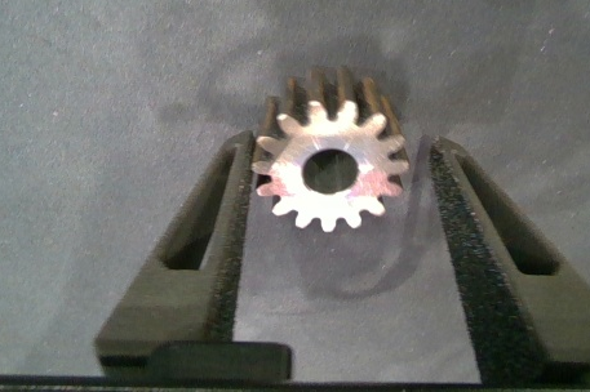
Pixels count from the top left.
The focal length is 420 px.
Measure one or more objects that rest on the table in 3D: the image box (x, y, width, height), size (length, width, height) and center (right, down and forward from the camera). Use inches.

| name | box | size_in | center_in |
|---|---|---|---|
| silver metal gear | [252, 67, 157, 165] | [1.6, 1.6, 0.9] | [0.4, -0.6, 4.8] |

